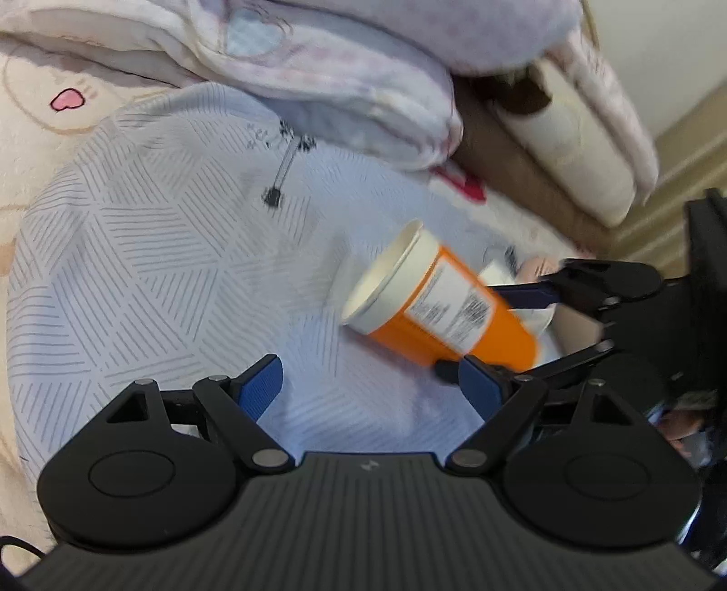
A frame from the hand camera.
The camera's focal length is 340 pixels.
Which is the far one, pixel x=466, y=82 or the cup at x=436, y=309? Reply in plain English. -> Ranking pixel x=466, y=82 and the cup at x=436, y=309 by depth, the farther comes out as pixel x=466, y=82.
The cup at x=436, y=309 and the pale blue striped cloth at x=159, y=273: distance? Reply in plain English. -> The actual distance between the cup at x=436, y=309 and the pale blue striped cloth at x=159, y=273 is close to 159 mm.
i need the depth for pixel x=365, y=215
Reply in plain English. -> Pixel x=365, y=215 has a depth from the camera of 312 mm.
